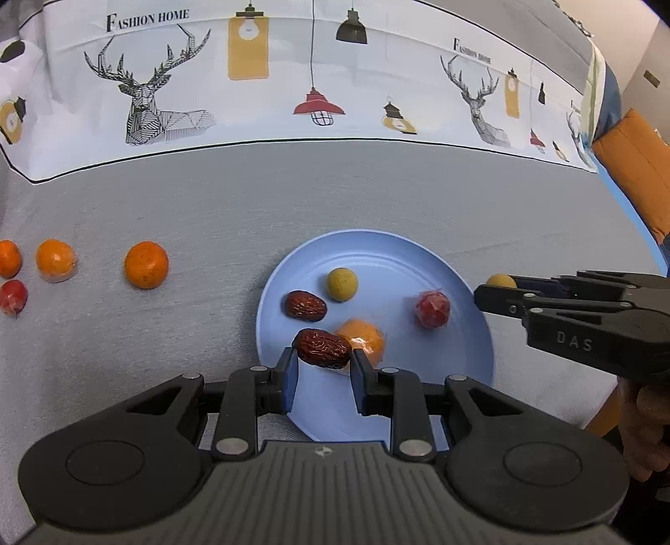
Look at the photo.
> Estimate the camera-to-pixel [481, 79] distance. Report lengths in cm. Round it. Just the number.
53
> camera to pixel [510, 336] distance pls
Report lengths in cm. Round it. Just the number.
29
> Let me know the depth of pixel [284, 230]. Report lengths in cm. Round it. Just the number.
30
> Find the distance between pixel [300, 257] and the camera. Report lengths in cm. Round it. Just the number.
25
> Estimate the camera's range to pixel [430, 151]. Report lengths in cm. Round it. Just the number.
45
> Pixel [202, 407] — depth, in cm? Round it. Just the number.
9
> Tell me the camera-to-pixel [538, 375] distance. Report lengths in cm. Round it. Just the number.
27
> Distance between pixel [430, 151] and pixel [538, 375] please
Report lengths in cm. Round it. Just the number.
36
